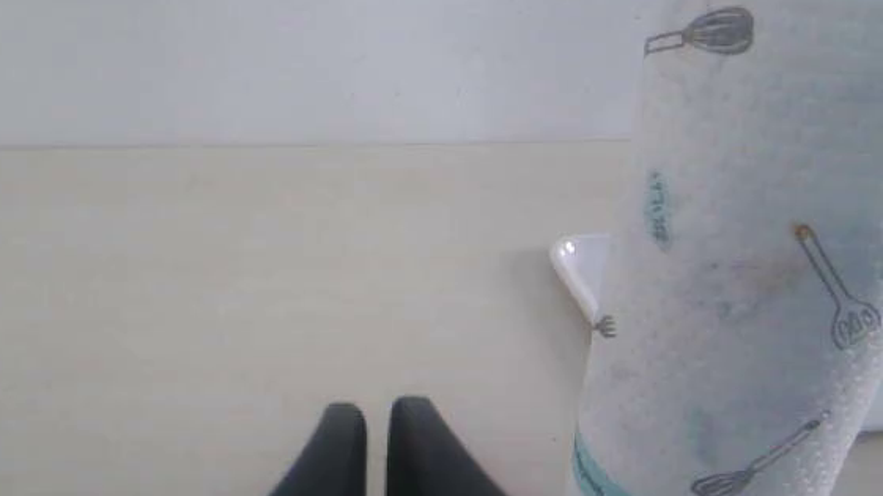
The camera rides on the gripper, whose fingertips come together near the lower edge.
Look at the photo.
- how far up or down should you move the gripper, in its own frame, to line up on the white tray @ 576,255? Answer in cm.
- In gripper coordinates, the vertical correction needed to align with the white tray @ 576,255 is 8.8 centimeters down.
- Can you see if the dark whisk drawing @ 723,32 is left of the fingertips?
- no
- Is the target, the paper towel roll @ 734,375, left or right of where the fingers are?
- Should be right.
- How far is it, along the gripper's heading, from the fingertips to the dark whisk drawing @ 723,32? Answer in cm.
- Approximately 8.1 centimeters.
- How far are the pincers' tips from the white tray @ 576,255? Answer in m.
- 0.411 meters from the fingertips.
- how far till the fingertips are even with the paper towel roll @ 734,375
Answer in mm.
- Estimated 85 millimeters.
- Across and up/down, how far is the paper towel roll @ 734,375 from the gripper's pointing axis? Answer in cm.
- The gripper should go 9.3 centimeters right and 2.3 centimeters down.
